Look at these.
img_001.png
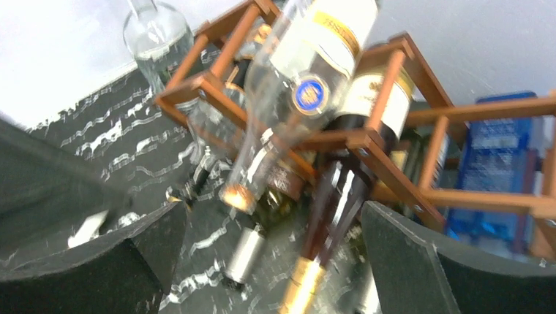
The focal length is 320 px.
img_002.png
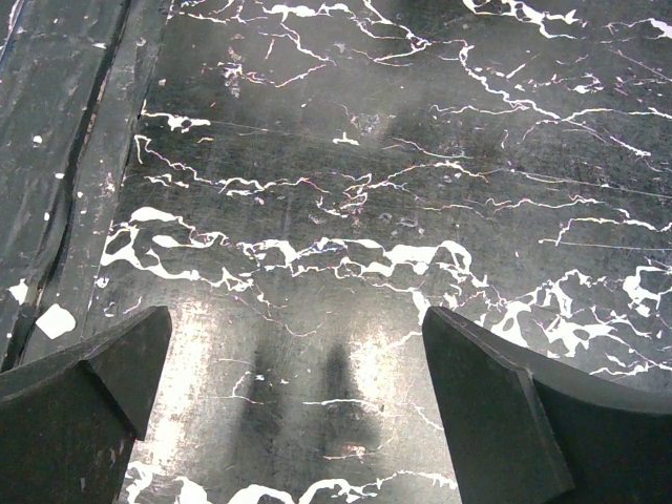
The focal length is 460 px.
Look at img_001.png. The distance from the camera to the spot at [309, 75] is 10.2 in.
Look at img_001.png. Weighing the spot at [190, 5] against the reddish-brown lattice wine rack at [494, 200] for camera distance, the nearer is the reddish-brown lattice wine rack at [494, 200].
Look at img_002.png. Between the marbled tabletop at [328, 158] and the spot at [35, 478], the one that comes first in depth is the spot at [35, 478].
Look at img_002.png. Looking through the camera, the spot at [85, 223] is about 10.7 in away.
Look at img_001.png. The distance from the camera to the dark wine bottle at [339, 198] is 12.5 in.
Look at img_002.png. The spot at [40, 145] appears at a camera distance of 10.7 in.
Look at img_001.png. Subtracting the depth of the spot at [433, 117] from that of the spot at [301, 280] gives -2.5 in.
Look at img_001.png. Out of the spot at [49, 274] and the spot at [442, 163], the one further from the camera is the spot at [442, 163].
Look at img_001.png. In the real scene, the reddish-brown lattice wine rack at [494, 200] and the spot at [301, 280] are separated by 7.2 in, point to point.
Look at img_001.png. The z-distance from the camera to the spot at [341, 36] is 10.7 in.
